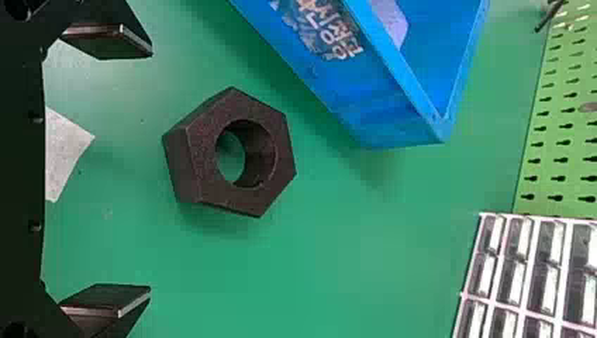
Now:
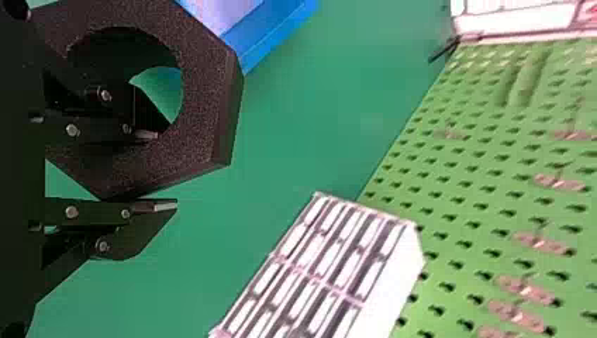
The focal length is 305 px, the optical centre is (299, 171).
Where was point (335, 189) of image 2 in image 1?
[492, 201]
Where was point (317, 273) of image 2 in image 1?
[543, 310]
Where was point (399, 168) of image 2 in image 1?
[551, 158]
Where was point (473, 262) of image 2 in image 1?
out of view
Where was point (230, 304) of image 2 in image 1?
out of view
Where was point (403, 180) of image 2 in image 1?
[566, 170]
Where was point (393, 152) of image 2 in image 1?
[533, 143]
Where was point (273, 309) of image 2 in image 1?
out of view
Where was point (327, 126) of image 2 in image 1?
[474, 138]
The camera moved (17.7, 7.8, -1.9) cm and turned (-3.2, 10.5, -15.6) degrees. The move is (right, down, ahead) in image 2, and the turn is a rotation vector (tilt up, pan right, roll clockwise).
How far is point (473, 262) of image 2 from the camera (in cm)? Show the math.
Match in image 1: out of view, so can't triangulate
Estimated depth ≈ 58.0 cm
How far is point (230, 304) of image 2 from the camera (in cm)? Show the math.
Match in image 1: out of view, so can't triangulate
Estimated depth ≈ 55.4 cm
